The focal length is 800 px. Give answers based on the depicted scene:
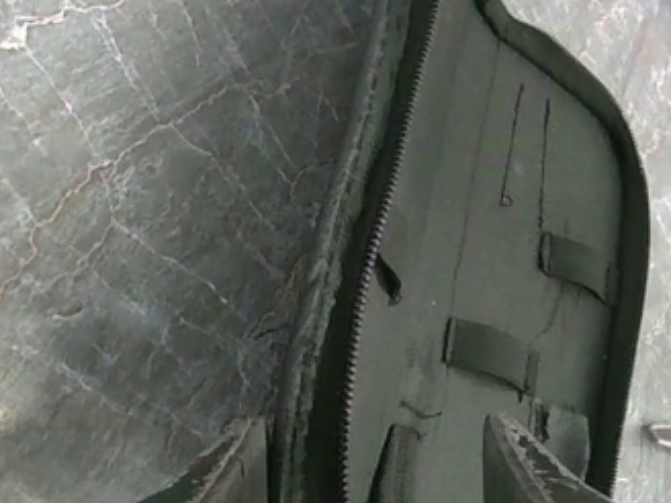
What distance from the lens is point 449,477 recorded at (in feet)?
0.816

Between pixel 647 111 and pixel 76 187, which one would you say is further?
pixel 647 111

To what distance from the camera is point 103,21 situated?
194 mm

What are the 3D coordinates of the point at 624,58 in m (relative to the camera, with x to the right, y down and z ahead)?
(0.143, -0.095, 0.398)

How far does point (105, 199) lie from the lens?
18.6 cm

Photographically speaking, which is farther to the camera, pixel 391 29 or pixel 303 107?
pixel 303 107

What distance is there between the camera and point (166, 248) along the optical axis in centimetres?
19.5

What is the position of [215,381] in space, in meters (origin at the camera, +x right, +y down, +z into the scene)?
(-0.029, 0.032, 0.198)

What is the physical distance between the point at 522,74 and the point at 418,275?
0.343 feet

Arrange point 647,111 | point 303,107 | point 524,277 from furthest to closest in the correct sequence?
point 647,111 → point 524,277 → point 303,107

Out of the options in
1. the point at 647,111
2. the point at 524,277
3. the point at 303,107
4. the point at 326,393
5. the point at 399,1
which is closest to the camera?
the point at 326,393

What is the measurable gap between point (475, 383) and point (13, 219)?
0.155 meters

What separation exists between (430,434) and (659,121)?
0.254 meters

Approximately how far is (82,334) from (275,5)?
111 mm

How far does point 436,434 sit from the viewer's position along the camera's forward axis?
247mm

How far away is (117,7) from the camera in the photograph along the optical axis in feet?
0.648

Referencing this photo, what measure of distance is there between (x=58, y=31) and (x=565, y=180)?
0.200m

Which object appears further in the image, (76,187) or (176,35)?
(176,35)

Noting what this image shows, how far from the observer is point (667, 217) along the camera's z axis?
0.409m

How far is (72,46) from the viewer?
0.614 ft

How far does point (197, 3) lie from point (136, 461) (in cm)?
11.6

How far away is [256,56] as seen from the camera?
0.226 m

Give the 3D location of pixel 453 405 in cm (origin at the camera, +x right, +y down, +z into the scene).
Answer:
(3.8, 5.0, 25.4)
